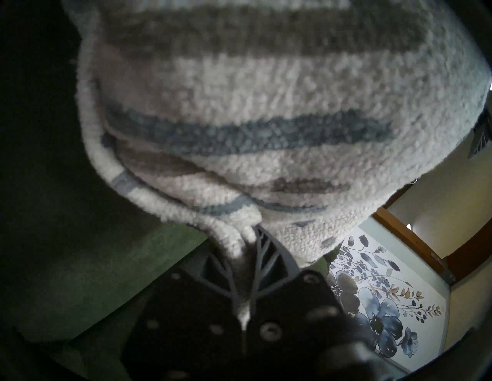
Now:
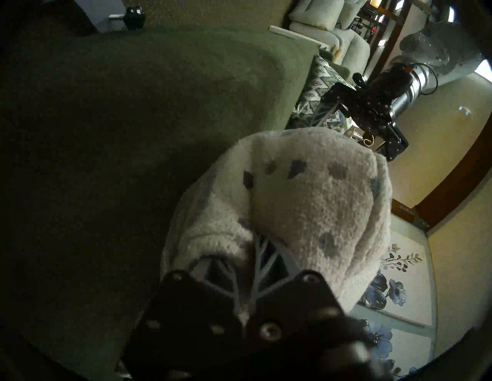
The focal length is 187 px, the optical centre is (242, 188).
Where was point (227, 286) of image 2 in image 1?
on the gripper
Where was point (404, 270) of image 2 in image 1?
[423, 320]
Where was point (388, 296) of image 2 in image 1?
[400, 345]
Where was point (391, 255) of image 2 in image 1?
[414, 303]
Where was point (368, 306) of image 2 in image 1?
[377, 351]
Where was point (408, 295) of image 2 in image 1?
[420, 346]
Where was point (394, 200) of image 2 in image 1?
[427, 246]
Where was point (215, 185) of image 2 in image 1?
moved
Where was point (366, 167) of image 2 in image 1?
moved
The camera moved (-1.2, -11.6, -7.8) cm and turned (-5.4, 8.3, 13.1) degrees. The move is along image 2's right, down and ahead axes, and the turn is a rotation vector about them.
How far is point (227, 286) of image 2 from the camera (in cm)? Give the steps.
Match in image 1: it moves with the camera, so can't triangulate
Estimated depth ≈ 7.7 cm
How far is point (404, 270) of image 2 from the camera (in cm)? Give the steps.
Match in image 1: (423, 320)
Lens distortion: too large to triangulate
Estimated depth ≈ 130.0 cm
